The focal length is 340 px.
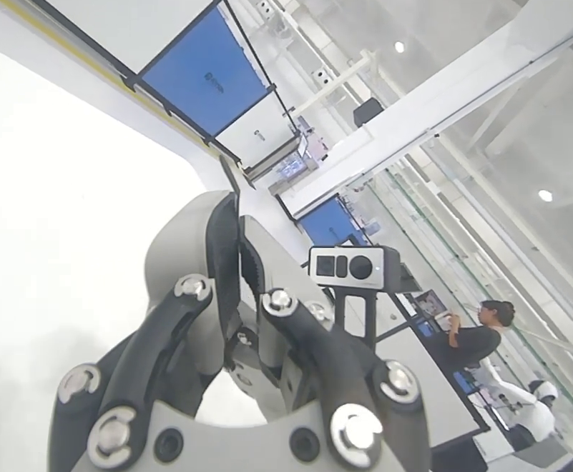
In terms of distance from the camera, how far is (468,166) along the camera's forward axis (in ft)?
16.89

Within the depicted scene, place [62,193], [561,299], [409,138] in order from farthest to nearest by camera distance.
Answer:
1. [561,299]
2. [409,138]
3. [62,193]

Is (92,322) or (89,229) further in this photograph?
(89,229)

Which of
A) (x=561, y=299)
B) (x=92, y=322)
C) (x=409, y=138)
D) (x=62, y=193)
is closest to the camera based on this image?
(x=92, y=322)

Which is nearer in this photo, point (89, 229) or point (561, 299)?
point (89, 229)

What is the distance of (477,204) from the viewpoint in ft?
17.29

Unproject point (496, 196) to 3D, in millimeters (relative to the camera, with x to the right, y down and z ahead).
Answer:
(2991, -595, 5170)

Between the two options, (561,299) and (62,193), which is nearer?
(62,193)

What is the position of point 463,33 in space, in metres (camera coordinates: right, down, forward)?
(2.000, -2.324, 3.888)

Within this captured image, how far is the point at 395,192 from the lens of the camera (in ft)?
18.87

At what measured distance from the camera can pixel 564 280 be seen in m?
5.00

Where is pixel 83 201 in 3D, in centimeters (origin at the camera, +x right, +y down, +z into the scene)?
(-22.9, -3.8, 33.3)

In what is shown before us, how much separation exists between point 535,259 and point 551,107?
2262mm

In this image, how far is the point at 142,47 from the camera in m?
2.00

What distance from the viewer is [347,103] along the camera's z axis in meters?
5.33

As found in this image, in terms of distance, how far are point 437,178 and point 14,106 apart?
19.559ft

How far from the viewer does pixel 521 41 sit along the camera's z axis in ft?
9.58

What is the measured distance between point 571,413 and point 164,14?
22.195ft

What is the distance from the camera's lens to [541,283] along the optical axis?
16.790 feet

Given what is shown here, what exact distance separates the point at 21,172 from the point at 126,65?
227.7 cm

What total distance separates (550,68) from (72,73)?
170.27 inches

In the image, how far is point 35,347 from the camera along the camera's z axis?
0.21 metres

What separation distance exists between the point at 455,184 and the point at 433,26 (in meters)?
2.28
